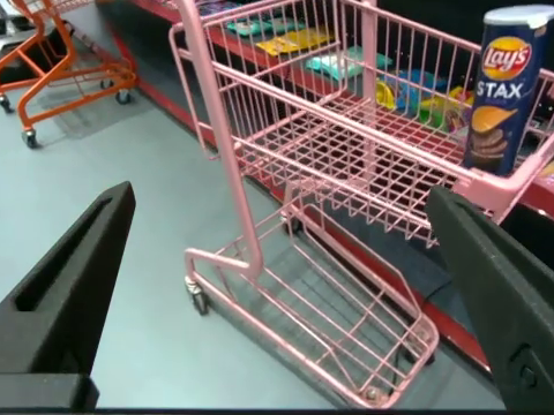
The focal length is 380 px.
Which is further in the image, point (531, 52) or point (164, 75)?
point (164, 75)

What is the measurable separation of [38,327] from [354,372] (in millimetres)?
929

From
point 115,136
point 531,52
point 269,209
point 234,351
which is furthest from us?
point 115,136

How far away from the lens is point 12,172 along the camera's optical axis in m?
1.483

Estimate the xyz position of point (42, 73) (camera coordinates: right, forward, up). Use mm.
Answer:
(-1110, 1711, 637)

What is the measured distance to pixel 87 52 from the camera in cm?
214.1

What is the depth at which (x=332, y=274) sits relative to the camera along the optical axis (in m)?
1.092

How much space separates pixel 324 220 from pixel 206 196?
454 mm

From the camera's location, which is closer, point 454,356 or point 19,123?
point 454,356

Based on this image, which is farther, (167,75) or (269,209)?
(167,75)

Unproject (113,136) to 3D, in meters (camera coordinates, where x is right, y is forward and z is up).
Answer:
(-0.728, 1.636, 0.317)

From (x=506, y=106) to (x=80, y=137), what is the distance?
5.434 feet

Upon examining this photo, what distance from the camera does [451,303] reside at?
3.160 feet

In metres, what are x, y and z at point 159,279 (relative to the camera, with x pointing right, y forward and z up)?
(-0.349, 1.100, -0.215)

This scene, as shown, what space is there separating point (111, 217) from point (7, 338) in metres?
0.044

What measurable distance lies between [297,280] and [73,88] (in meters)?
1.621

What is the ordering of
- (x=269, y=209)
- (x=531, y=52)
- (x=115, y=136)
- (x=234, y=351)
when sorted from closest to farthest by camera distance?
(x=531, y=52) → (x=234, y=351) → (x=269, y=209) → (x=115, y=136)

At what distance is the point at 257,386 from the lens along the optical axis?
2.886ft

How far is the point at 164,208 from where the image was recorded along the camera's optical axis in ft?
4.326

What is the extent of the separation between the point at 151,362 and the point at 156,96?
1264mm

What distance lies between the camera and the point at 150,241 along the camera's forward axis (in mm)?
1207

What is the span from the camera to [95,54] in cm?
210.4

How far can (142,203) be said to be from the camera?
1.336m
